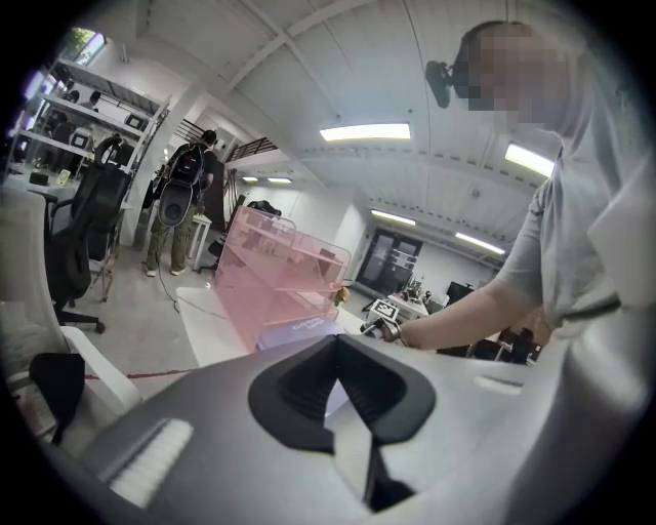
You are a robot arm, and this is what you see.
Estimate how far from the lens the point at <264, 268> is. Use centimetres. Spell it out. thirty-one centimetres
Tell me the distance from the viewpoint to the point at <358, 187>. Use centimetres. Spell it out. three hundred eighty-four centimetres
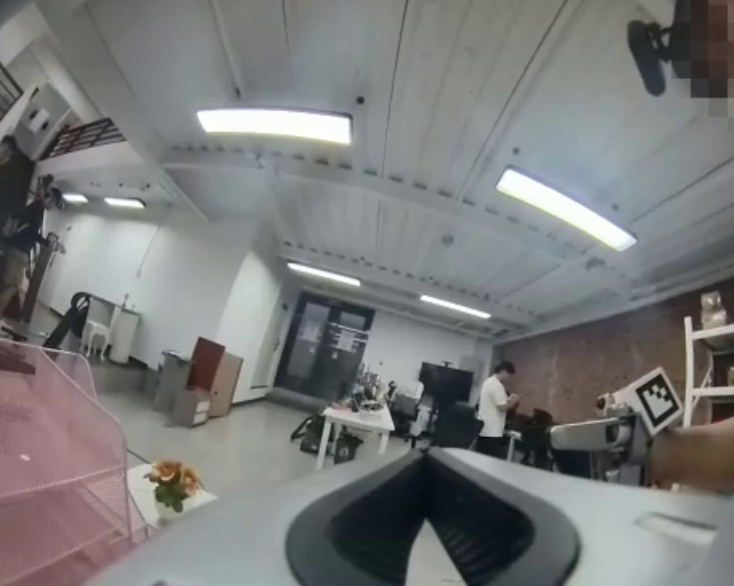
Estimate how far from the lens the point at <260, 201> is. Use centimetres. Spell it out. three hundred twenty-three centimetres
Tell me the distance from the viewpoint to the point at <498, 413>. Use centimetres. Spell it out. two hundred twenty-eight centimetres
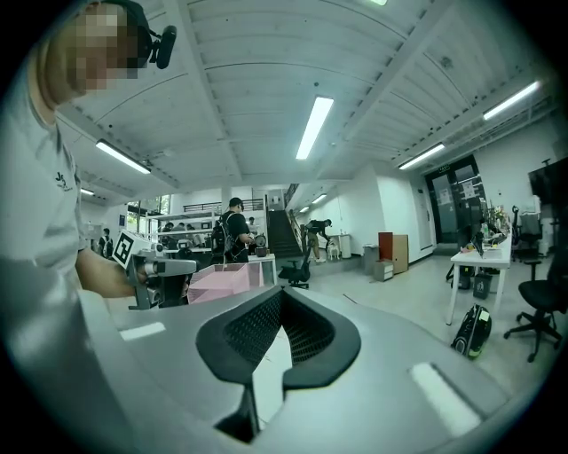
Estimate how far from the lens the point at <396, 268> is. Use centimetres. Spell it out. two hundred forty-four centimetres
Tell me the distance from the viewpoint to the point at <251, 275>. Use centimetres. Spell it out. seventy-four centimetres
